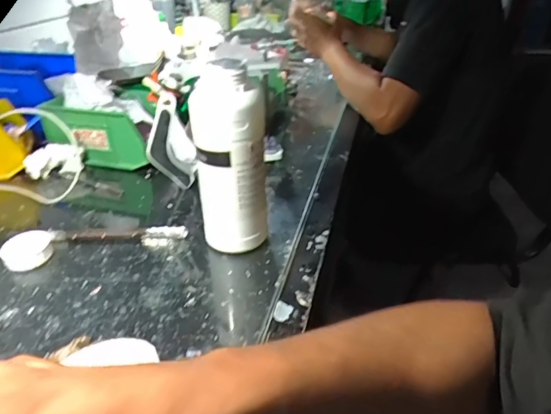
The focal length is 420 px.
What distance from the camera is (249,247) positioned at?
448 millimetres

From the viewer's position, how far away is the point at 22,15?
2178mm

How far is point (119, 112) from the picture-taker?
0.610 m

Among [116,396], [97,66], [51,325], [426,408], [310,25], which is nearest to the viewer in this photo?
[116,396]

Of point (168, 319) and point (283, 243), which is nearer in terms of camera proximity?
point (168, 319)

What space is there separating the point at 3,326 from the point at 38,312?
28mm

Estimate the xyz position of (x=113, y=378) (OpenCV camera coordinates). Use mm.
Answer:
(-77, 82, 203)

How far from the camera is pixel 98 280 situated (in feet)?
1.389

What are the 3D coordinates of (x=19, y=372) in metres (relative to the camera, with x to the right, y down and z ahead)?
(-0.126, 0.082, 0.209)

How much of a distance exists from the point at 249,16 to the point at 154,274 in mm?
1432

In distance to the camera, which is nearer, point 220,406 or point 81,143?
point 220,406

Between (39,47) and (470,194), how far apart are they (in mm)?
974

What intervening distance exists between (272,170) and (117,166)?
0.758ft

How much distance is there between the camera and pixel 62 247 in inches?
18.57

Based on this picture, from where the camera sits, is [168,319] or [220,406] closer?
[220,406]

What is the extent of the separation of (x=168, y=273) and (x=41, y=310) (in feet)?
0.382

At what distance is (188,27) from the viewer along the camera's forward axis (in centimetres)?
136.7

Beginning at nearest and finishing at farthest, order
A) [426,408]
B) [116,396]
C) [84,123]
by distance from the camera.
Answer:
[116,396] → [426,408] → [84,123]

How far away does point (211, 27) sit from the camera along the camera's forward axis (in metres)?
1.336

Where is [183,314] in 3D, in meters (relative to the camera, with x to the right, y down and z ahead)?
(-0.083, 0.096, 0.381)

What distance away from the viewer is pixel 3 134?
579 millimetres

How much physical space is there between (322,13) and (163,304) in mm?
880

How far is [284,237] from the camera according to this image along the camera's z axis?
47.9 centimetres
